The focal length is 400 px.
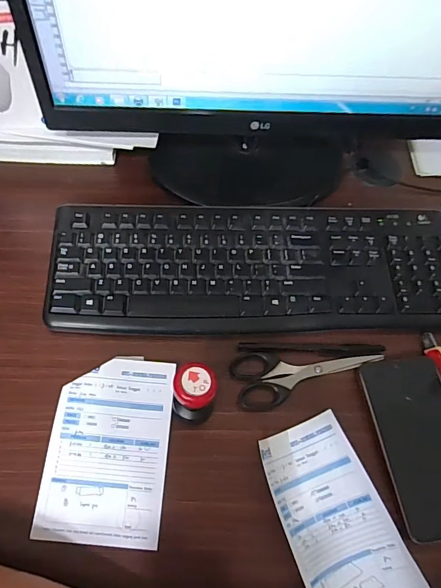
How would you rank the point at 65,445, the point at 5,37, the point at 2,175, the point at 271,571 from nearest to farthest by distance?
the point at 271,571 < the point at 65,445 < the point at 5,37 < the point at 2,175

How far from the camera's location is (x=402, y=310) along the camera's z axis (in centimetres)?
42.9

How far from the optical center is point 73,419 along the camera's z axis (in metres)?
0.341

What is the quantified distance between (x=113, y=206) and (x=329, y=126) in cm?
28.4

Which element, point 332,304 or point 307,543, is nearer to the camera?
point 307,543

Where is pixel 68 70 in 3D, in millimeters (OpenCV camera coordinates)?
(-140, -198, 386)

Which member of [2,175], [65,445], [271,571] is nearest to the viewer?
[271,571]

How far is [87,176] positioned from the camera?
510mm

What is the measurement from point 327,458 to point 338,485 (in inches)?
0.99

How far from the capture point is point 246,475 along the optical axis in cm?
31.8

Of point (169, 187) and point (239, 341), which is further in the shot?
point (169, 187)

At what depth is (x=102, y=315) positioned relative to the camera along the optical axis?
39.0 centimetres

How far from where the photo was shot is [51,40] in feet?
1.199

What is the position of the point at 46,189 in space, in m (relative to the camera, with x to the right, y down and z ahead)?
(-0.217, -0.125, 0.501)

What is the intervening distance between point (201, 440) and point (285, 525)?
0.097 meters

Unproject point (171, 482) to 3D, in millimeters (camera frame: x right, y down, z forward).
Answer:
(-43, 166, 326)

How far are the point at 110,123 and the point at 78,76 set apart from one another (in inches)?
2.22

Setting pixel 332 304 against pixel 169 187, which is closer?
pixel 332 304

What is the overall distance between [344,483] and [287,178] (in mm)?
376

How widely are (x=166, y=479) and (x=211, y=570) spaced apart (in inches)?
3.12

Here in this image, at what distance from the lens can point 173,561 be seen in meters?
0.293

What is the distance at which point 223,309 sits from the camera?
1.334ft

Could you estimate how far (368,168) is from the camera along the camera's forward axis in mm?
548
